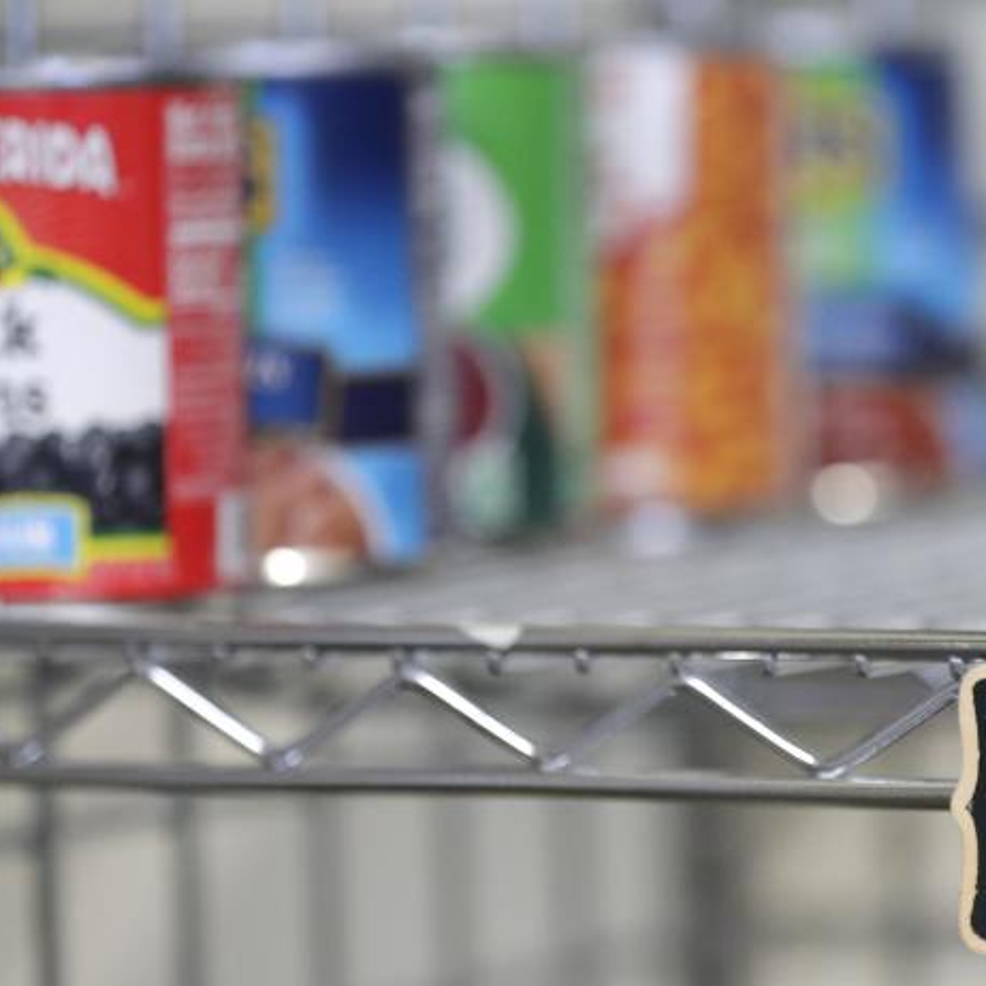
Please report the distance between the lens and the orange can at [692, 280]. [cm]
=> around 100 centimetres
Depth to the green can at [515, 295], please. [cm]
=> around 97 centimetres
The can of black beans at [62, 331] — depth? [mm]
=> around 859 millimetres
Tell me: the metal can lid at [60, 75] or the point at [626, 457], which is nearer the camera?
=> the metal can lid at [60, 75]
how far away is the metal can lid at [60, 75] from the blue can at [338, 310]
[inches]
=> around 3 inches
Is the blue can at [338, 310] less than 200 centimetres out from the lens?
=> yep
